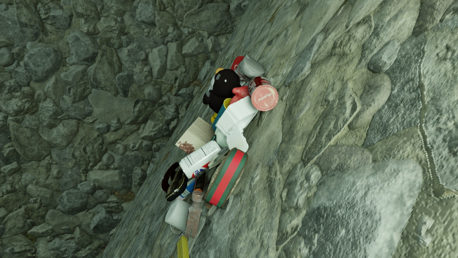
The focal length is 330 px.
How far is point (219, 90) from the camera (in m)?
1.105
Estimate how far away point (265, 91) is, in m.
0.873
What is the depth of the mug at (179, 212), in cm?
100.8
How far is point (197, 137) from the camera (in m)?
1.242
